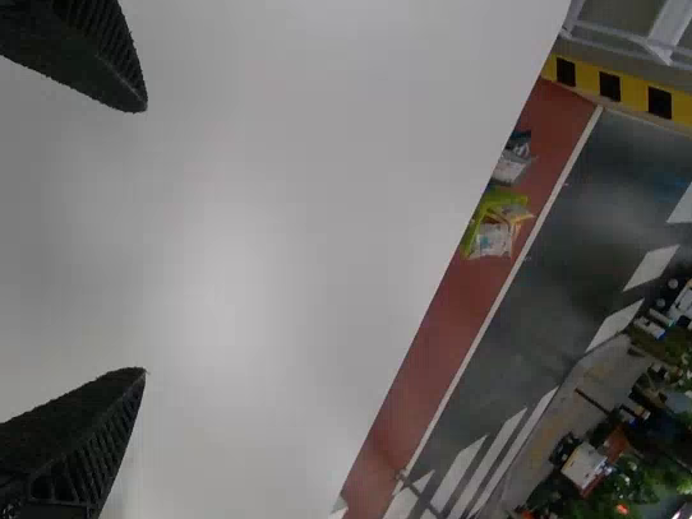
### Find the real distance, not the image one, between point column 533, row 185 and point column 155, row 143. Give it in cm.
265.7 cm

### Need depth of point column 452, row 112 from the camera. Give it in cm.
43.0 cm

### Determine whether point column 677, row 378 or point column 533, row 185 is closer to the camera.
point column 533, row 185

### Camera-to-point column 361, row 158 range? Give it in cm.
38.5 cm

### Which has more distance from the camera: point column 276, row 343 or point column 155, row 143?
point column 276, row 343

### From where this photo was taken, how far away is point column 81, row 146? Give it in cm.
24.5 cm

